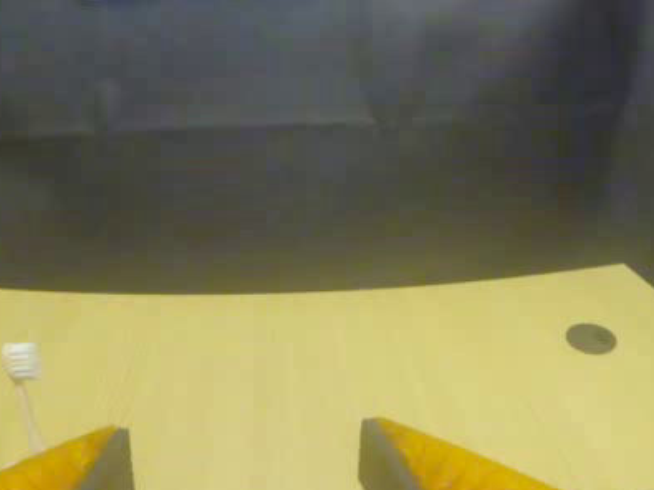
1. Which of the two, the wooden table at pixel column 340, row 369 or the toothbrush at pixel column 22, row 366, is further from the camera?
The wooden table
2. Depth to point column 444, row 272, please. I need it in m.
0.671 m
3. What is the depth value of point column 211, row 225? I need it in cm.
64.3 cm
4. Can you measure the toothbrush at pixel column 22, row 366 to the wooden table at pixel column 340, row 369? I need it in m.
0.294 m
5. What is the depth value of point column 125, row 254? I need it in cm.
65.8 cm
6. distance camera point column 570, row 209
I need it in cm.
63.6 cm
